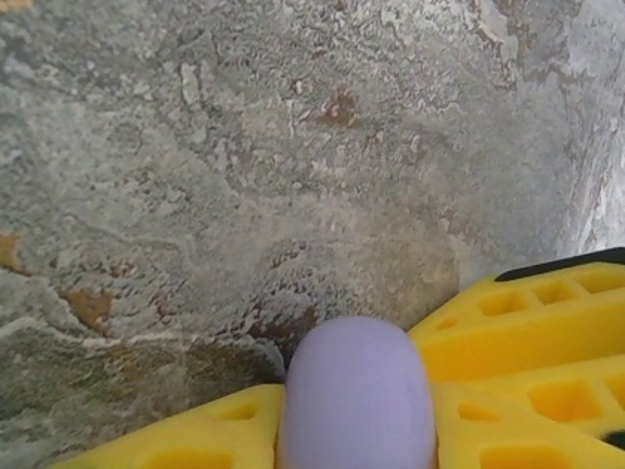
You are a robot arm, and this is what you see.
Tell me which of pixel (482, 338) and pixel (106, 347) is more distant from the lens. Answer: pixel (482, 338)
Depth to pixel (485, 14), please. No need to be exact. Answer: 12 cm
What's the range from the camera to the lilac charging case at (357, 435)? No need to be exact. Answer: 7 cm
I want to know how far pixel (314, 146) is from the lilac charging case at (357, 435). No need to be exact. Answer: 5 cm
What is the distance between the camera and pixel (326, 118)? No need to be exact. Answer: 9 cm
Answer this for the image: pixel (314, 146) closer to the camera than pixel (252, 439)? Answer: nope
